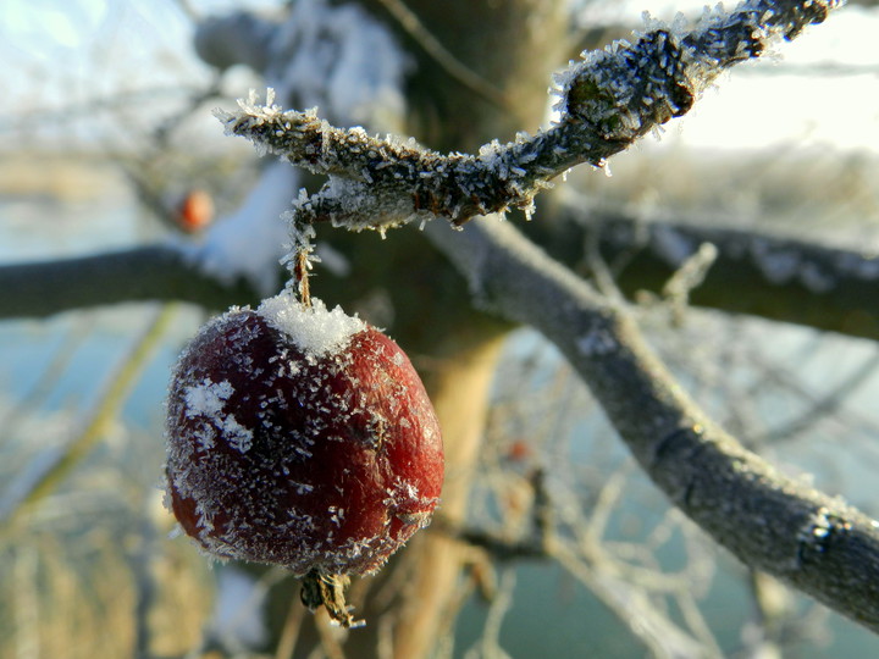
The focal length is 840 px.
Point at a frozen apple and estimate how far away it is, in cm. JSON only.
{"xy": [299, 442], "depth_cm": 9.2}
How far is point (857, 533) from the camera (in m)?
0.10
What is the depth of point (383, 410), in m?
0.10
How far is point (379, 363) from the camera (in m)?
0.10
